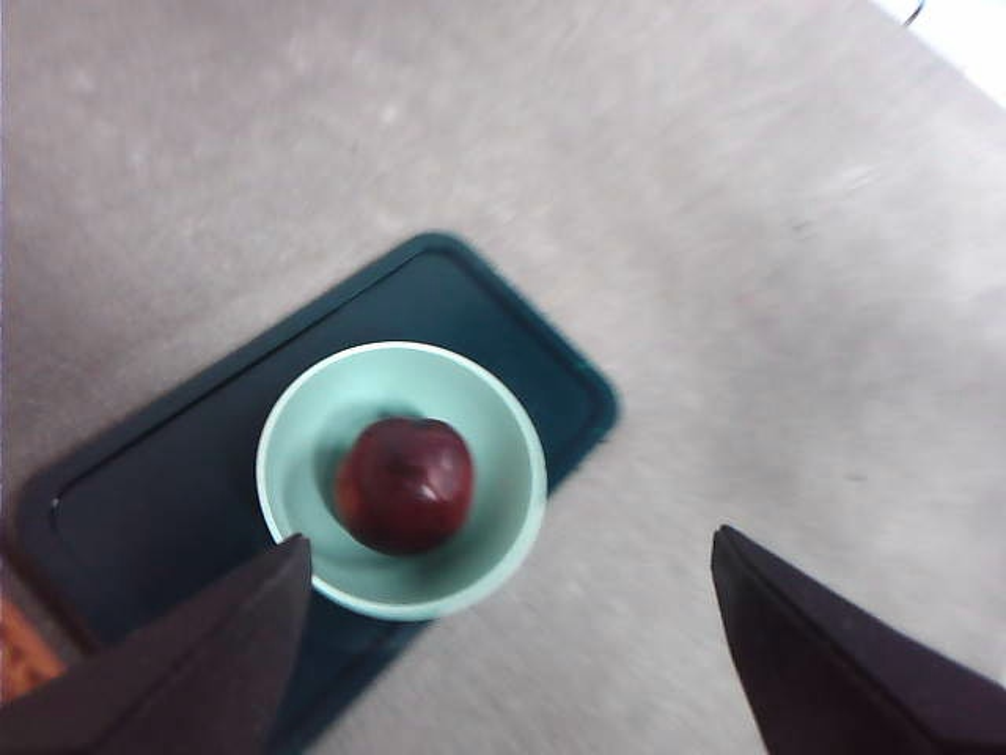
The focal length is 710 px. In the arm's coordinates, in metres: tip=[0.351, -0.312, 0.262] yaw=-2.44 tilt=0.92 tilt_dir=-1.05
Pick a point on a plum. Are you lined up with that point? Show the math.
Plum: at (404, 486)
Where the gripper would land if lowered vertically: (398, 712)
Gap right in the picture ~ -0.010 m
Gap up in the picture ~ 0.080 m
Picture right, in the arm's axes = (cos(yaw), sin(yaw)) = (cos(-2.44), sin(-2.44)) = (-0.764, -0.645)
Picture up, in the arm's axes = (-sin(yaw), cos(yaw)) = (0.645, -0.764)
Move = gap right * picture right + gap up * picture up = -0.010 * (-0.764, -0.645) + 0.080 * (0.645, -0.764) = (0.059, -0.055) m
New position = tip + move = (0.351, -0.312) + (0.059, -0.055) = (0.410, -0.367) m
Distance to move = sqrt(0.059**2 + (-0.055)**2) = 0.081 m
Lined up (within 0.02 m)? 0.081 >= 0.02, so no
